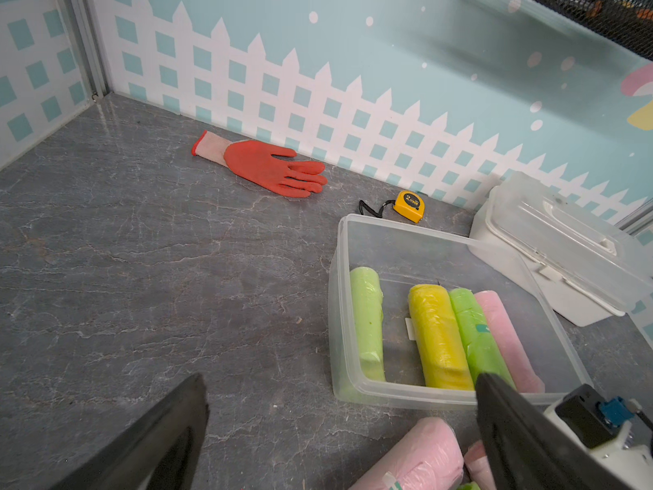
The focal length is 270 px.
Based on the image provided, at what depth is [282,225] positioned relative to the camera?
1.409 feet

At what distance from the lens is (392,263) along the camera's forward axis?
0.421 meters

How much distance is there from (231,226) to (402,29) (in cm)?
40.2

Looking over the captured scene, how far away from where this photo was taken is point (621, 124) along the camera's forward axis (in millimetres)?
509

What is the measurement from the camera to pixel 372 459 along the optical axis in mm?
280

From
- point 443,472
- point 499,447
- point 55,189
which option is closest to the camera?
point 499,447

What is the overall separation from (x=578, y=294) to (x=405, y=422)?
1.281 feet

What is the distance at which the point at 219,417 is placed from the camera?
0.871ft

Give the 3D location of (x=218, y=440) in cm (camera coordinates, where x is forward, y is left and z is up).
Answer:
(25.6, 9.7, -16.5)

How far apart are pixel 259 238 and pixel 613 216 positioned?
87.2 cm

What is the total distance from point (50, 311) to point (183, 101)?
41.8 centimetres

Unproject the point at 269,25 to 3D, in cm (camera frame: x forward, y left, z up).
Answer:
(44.6, 9.4, 33.9)

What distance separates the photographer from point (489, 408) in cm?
8.3

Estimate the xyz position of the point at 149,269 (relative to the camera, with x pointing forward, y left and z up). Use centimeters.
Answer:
(33.0, 20.6, -2.6)

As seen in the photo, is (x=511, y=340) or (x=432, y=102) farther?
(x=432, y=102)

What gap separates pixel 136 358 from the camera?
0.903 ft

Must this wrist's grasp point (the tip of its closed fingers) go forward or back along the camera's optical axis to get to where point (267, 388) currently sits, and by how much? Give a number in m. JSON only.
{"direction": "forward", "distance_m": 0.195}

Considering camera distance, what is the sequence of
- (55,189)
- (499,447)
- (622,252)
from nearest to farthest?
(499,447) < (55,189) < (622,252)

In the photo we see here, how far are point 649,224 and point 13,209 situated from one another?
1189 mm

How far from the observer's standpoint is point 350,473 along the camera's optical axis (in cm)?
26.8

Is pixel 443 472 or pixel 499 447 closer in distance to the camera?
pixel 499 447

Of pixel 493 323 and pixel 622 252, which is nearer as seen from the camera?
pixel 493 323

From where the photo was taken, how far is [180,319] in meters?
0.307

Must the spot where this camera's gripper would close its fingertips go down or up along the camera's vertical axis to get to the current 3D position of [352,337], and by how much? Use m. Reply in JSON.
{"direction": "down", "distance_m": 0.030}

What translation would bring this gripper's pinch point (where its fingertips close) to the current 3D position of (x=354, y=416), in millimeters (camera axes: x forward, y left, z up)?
(202, -27, -125)

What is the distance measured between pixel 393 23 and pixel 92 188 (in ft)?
1.634

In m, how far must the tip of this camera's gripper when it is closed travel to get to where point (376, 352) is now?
0.211
